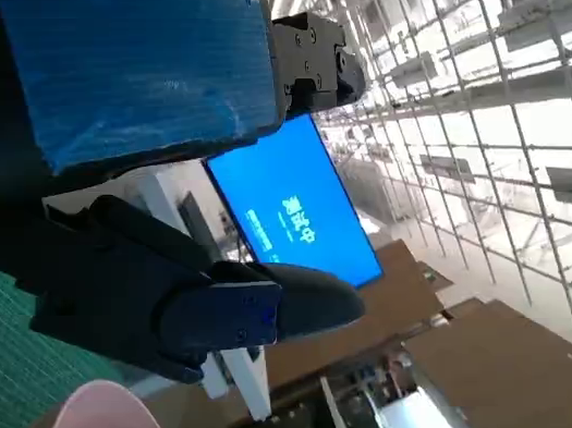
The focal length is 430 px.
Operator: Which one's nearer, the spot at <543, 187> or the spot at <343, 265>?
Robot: The spot at <343, 265>.
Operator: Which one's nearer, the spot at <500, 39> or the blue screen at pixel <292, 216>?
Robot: The blue screen at pixel <292, 216>.
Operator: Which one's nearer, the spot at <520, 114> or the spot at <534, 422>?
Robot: The spot at <534, 422>.
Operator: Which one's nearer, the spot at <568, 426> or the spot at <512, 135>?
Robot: The spot at <568, 426>.
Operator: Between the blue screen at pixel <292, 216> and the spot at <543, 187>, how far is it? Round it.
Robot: 2.9 meters.
